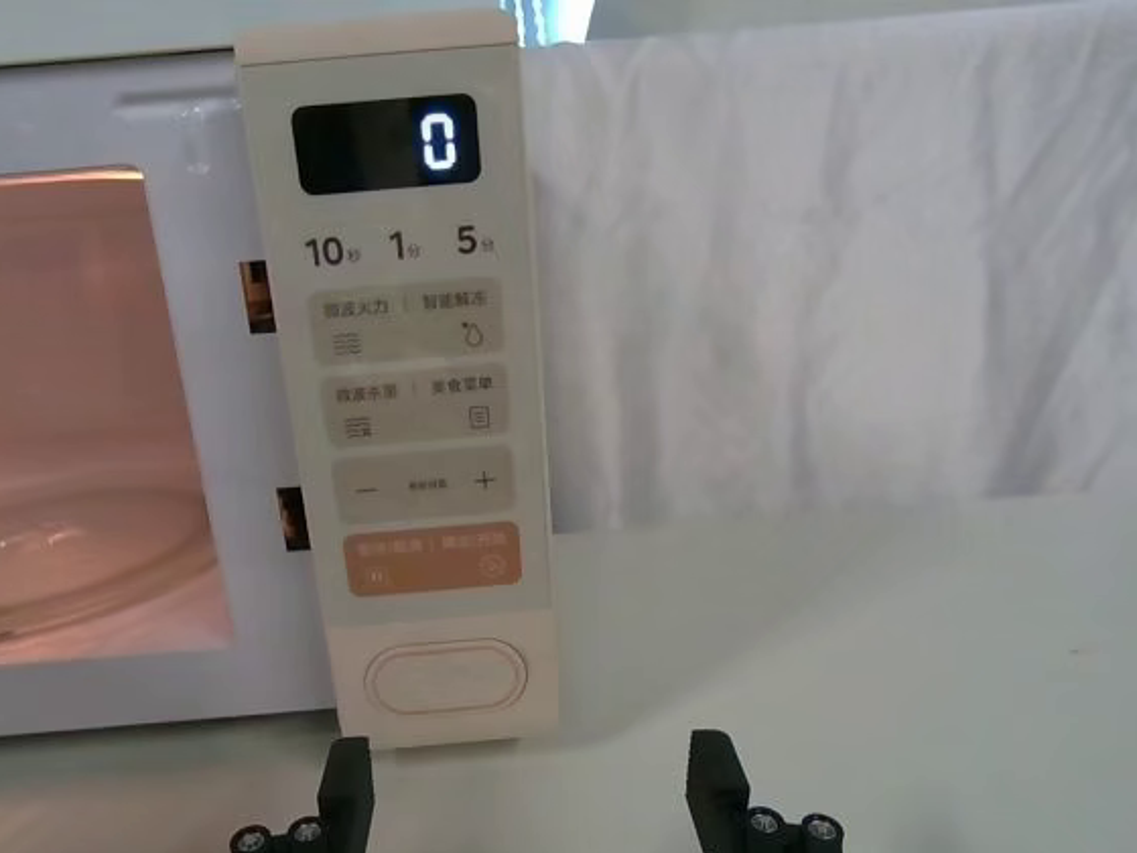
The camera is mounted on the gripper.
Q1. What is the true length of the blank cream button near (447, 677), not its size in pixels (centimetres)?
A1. The object referred to as the blank cream button near (447, 677) is roughly 5.7 cm long.

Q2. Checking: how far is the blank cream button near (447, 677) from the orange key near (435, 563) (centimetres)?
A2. As the crow flies, the blank cream button near (447, 677) to the orange key near (435, 563) is 4.4 cm.

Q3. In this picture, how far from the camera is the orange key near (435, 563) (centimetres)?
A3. Measured from the camera, the orange key near (435, 563) is 26.8 cm away.

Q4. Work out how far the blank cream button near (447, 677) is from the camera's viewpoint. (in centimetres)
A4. The blank cream button near (447, 677) appears at a camera distance of 28.3 cm.

